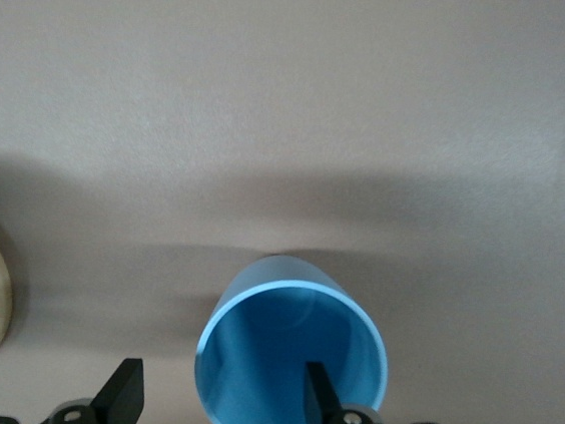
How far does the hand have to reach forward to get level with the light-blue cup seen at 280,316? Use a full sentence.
Along the gripper's pointing direction, the light-blue cup seen at 280,316 lies ahead of the fingertips by 0.096 meters.
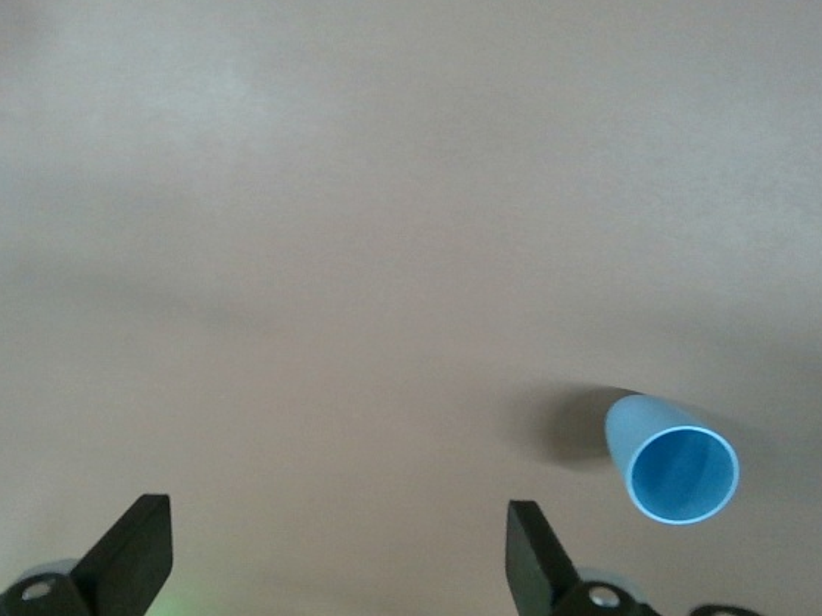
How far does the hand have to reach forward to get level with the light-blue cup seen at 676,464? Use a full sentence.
Along the gripper's pointing direction, the light-blue cup seen at 676,464 lies ahead of the fingertips by 0.302 meters.
